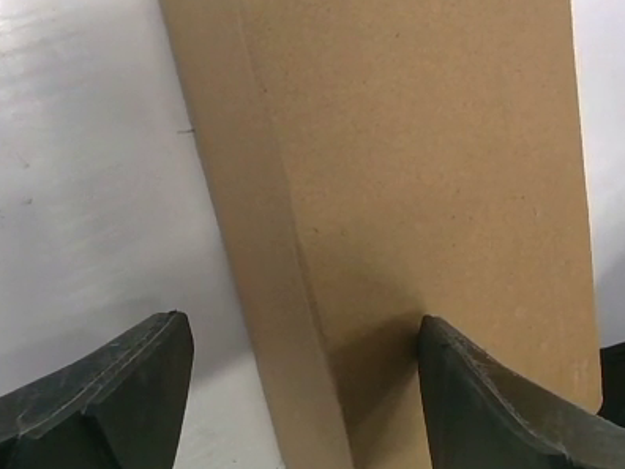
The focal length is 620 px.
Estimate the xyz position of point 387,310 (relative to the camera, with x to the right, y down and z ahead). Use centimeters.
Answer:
(1.7, 1.7, 14.1)

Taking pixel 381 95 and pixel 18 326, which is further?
pixel 18 326

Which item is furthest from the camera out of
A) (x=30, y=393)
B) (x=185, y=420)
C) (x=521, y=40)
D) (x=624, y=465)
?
(x=185, y=420)

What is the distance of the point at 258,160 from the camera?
0.131 metres

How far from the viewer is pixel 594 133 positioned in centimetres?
24.8

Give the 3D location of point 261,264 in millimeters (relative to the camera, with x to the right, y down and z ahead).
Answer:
(-13, 7, 150)

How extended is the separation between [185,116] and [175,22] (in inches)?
1.03

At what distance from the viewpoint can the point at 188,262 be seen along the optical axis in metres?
0.172

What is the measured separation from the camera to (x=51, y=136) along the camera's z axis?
0.150 meters

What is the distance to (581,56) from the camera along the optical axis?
237mm

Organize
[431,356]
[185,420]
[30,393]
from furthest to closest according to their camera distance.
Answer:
1. [185,420]
2. [431,356]
3. [30,393]

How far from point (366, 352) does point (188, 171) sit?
0.070 metres

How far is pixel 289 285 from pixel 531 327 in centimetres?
7.3

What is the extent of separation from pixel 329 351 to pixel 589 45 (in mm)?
177

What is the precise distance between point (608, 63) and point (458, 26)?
0.138 m

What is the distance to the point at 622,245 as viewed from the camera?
0.269 meters

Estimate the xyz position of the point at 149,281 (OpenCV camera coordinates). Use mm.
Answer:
(-45, 13, 167)

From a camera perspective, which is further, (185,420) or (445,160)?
(185,420)

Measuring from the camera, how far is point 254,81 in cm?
11.9

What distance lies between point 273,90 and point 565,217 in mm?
93

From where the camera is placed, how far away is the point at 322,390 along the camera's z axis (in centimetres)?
14.3

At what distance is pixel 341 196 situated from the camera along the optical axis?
5.11 inches

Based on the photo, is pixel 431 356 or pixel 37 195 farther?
pixel 37 195
